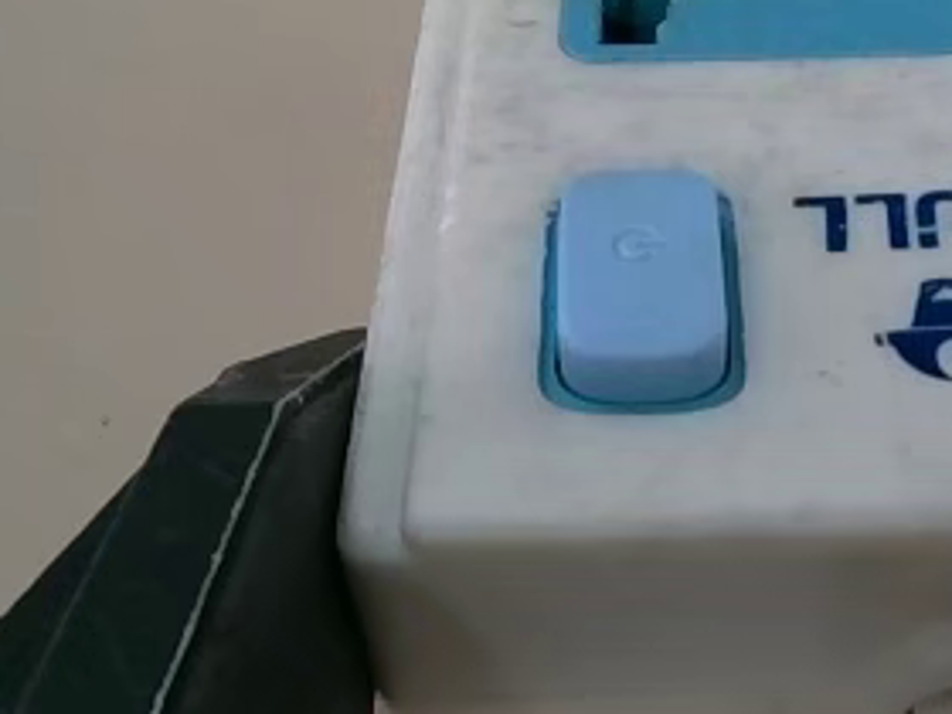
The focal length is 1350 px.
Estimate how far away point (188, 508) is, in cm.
7.0
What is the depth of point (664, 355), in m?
0.080
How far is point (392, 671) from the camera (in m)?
0.081
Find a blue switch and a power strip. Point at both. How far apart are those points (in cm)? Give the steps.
Blue switch: at (637, 300), depth ≈ 8.2 cm
Power strip: at (804, 402), depth ≈ 8.1 cm
Gap in the image plane ≈ 1.2 cm
Depth gap = 8.2 - 8.1 = 0.1 cm
Straight-line distance = √(gap in the image plane² + depth gap²) = √(1.2² + 0.1²) = 1.2 cm
